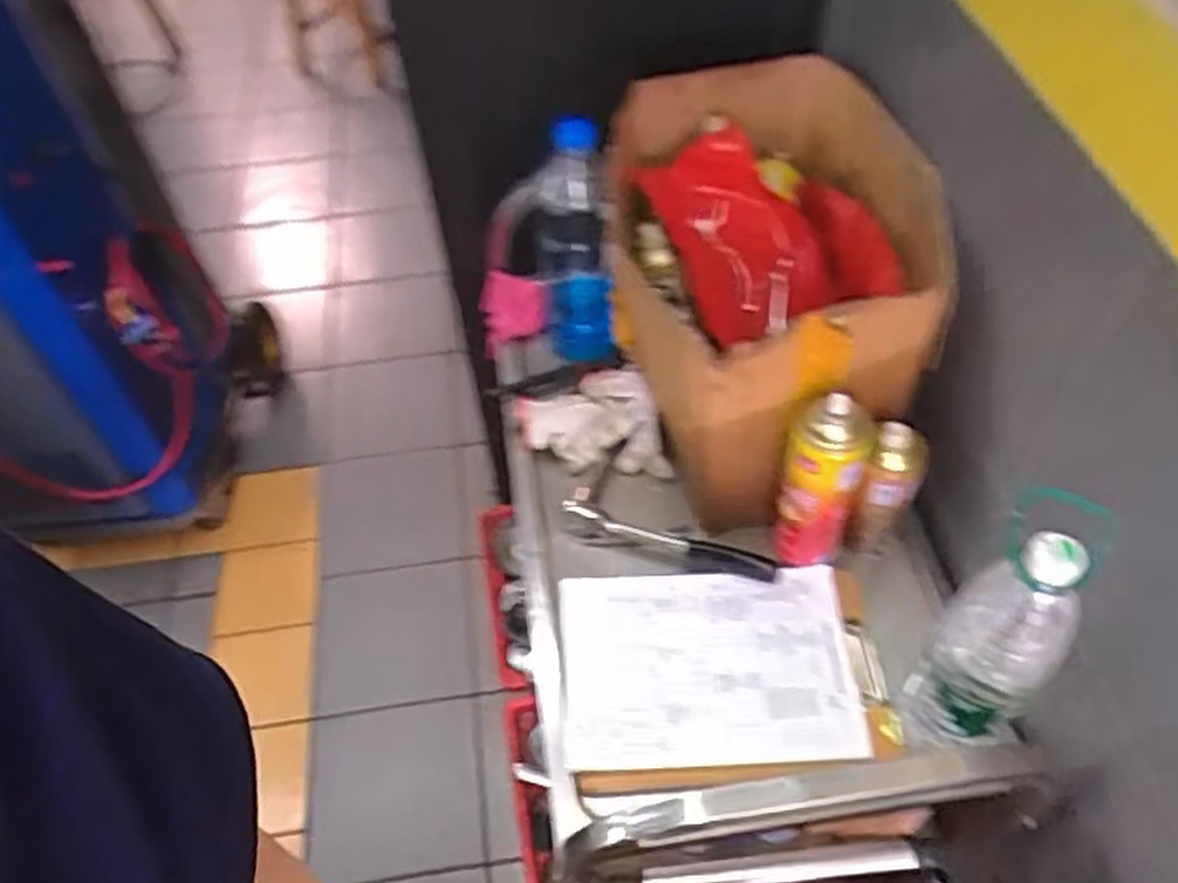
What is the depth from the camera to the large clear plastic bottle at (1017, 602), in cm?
72.6
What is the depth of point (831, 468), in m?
0.851
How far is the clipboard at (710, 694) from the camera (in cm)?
89.6
